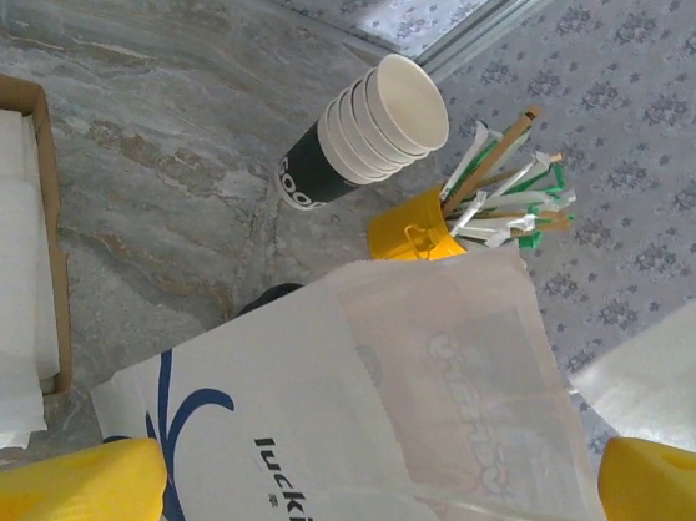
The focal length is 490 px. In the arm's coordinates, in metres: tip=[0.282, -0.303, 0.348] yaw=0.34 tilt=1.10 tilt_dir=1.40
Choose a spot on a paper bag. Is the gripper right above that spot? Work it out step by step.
Paper bag: pixel (377, 426)
Going straight down, the gripper lands at: (24, 498)
Gap right in the picture ≈ 0.036 m
Gap up in the picture ≈ 0.016 m
Picture right, in the arm's axes = (cos(yaw), sin(yaw)) = (cos(0.34), sin(0.34)) = (0.943, 0.333)
Picture up, in the arm's axes = (-sin(yaw), cos(yaw)) = (-0.333, 0.943)
Move = gap right × picture right + gap up × picture up = 0.036 × (0.943, 0.333) + 0.016 × (-0.333, 0.943) = (0.029, 0.027) m
Target = tip + move = (0.282, -0.303) + (0.029, 0.027) = (0.311, -0.276) m
Distance to move = √(0.029² + 0.027²) = 0.040 m
Lined up (within 0.02 m)? 0.040 ≥ 0.02, so no
